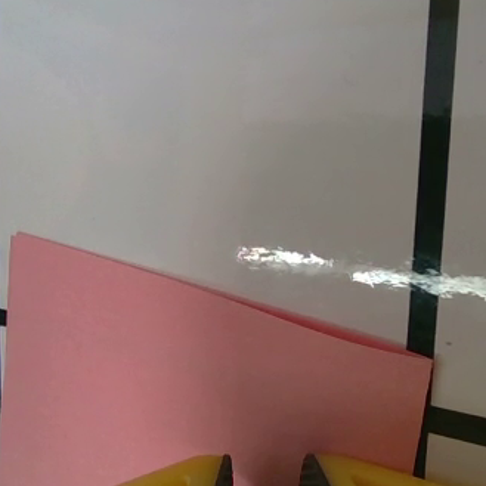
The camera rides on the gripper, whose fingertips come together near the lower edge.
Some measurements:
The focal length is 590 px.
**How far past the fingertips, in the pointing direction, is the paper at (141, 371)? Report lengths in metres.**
0.022 metres

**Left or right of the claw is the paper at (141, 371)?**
left

